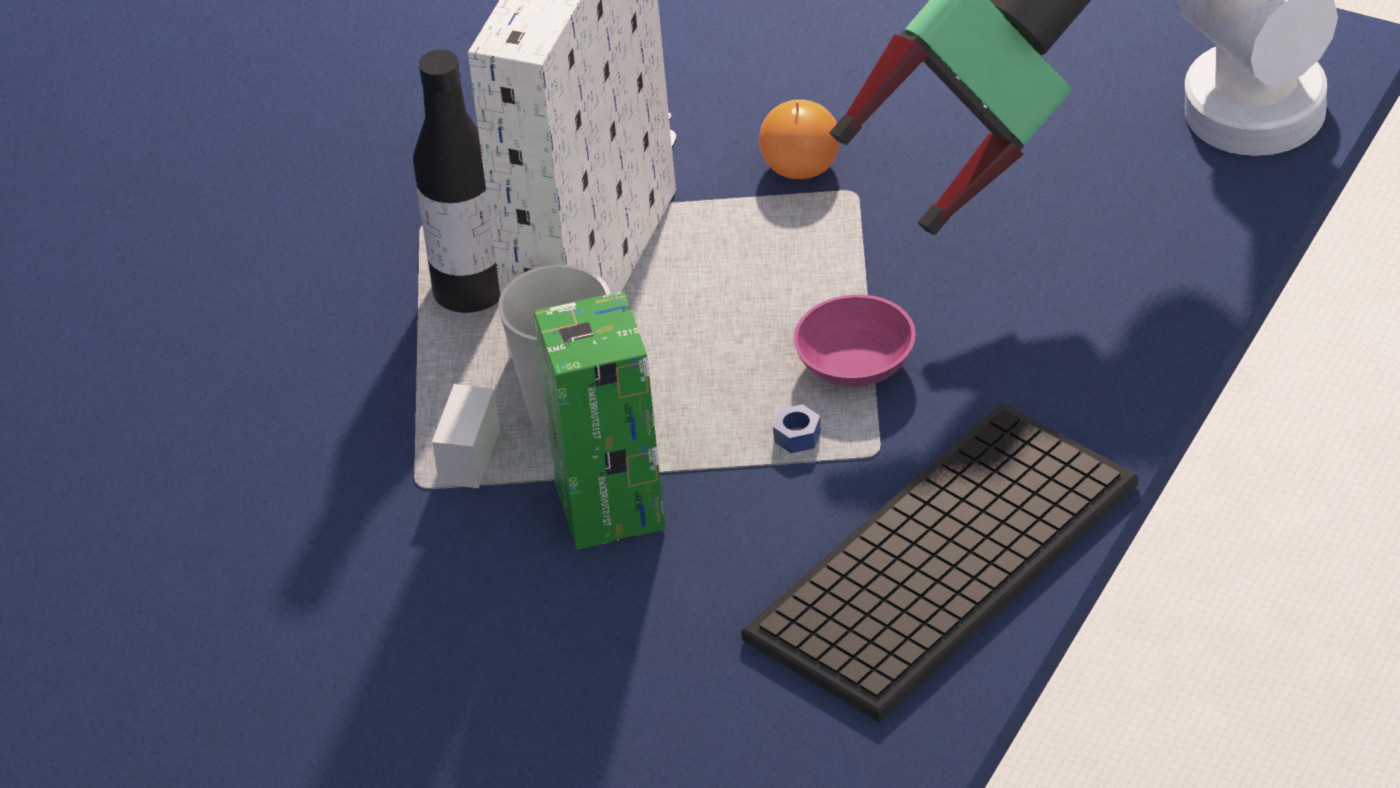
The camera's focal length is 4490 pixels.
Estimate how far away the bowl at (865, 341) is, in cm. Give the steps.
Physical size ~ 9.2 cm
Opposite edges: (794, 341), (914, 341)
Size in pixels = 914 - 794 = 120 px
Distance = focal length * physical size / size in pixels = 4490 * 9.2 / 120 = 344.2 cm
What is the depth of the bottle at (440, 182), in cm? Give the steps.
Physical size ~ 5.3 cm
Opposite edges: (417, 186), (484, 177)
Size in pixels = sqrt((484 - 417)**2 + (186 - 177)**2) = 68 px
Distance = focal length * physical size / size in pixels = 4490 * 5.3 / 68 = 350.0 cm
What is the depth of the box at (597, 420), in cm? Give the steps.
Physical size ~ 8.0 cm
Opposite edges: (548, 427), (653, 413)
Size in pixels = sqrt((653 - 548)**2 + (427 - 413)**2) = 106 px
Distance = focal length * physical size / size in pixels = 4490 * 8.0 / 106 = 338.9 cm
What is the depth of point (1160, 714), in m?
4.326
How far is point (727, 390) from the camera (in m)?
3.445
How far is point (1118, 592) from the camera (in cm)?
444.6
